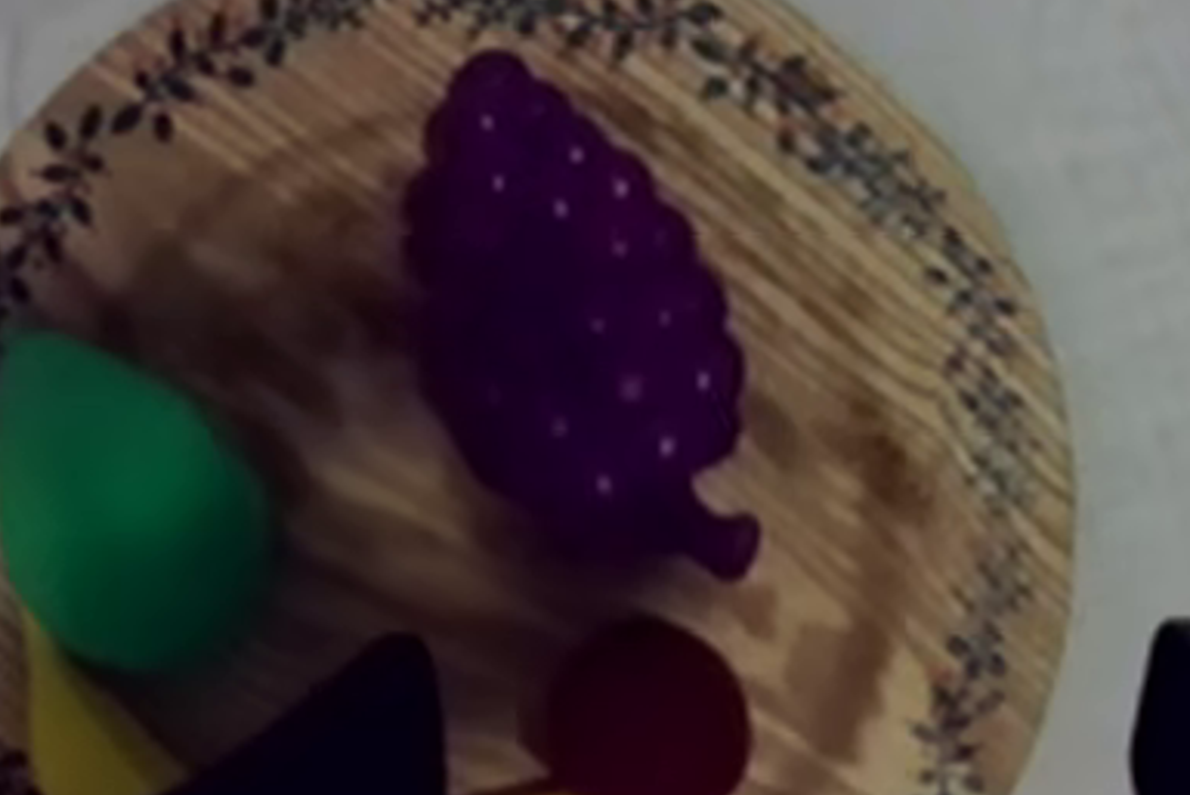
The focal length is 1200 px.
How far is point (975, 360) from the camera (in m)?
0.32
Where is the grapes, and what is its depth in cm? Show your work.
Pixel: (573, 304)
Edge pixels: (419, 335), (724, 305)
Size in the image = sqrt((724 - 419)^2 + (335 - 305)^2) = 306 px
True size ≈ 7.0 cm
Distance = focal length * true size / size in the image = 1200 * 7.0 / 306 = 27.5 cm
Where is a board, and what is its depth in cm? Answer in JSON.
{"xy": [938, 474], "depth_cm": 32.4}
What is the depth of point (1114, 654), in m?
0.34
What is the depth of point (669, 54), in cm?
30.4
